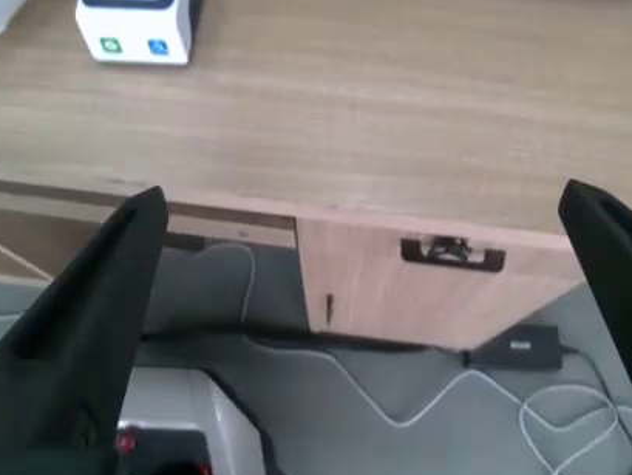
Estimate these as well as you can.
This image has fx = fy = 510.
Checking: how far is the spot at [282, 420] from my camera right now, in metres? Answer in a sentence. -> The depth is 1.073 m.
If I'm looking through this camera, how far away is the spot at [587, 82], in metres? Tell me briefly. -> Maybe 0.475 m.
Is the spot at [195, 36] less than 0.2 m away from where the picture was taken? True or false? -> false
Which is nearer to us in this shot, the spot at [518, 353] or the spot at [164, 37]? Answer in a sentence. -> The spot at [164, 37] is the nearer one.
